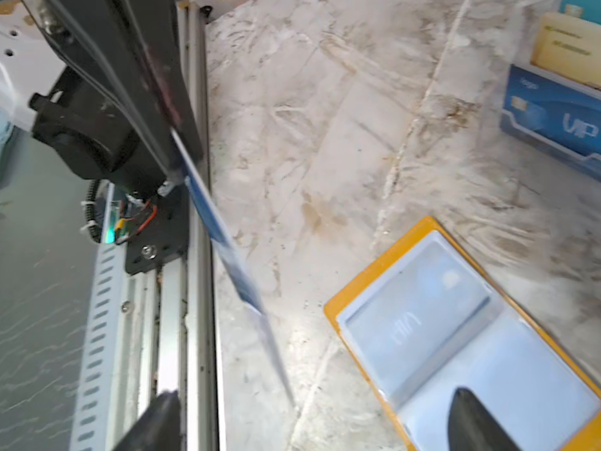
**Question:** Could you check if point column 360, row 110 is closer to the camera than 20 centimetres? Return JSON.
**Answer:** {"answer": false}

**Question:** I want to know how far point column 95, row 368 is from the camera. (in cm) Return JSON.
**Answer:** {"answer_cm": 41.3}

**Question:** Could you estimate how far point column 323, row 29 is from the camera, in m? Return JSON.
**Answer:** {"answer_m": 0.479}

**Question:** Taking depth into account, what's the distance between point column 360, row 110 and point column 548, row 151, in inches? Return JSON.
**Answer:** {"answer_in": 6.7}

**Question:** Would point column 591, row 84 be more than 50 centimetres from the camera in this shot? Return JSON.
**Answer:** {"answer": false}

